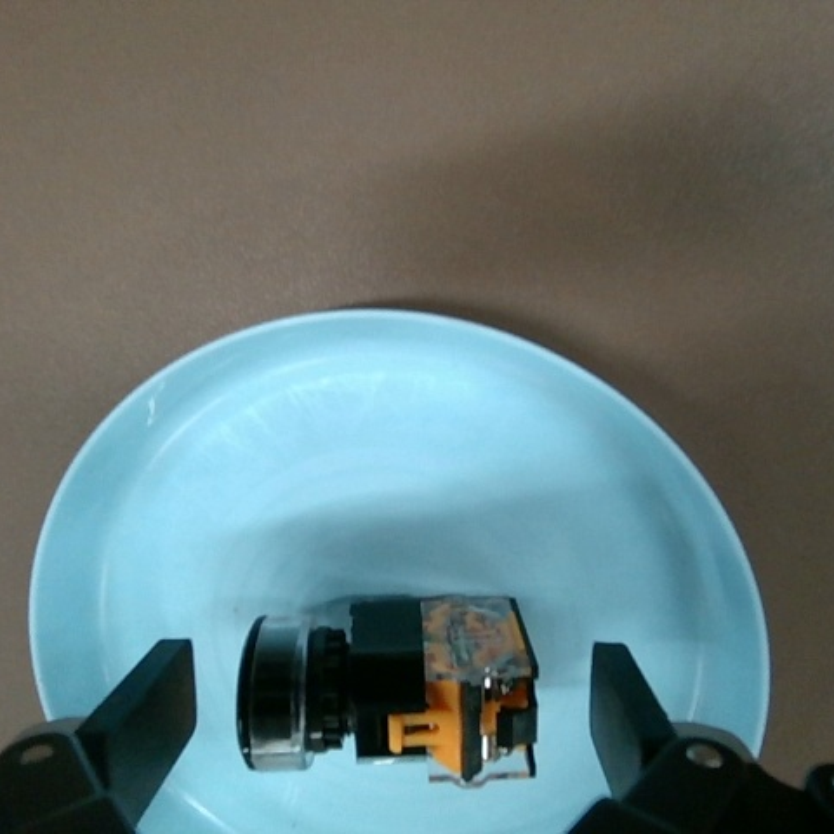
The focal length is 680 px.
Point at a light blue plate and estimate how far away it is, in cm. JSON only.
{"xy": [318, 459], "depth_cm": 16.8}
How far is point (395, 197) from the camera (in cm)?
15.7
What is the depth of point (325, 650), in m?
0.154
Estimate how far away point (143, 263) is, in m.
0.168
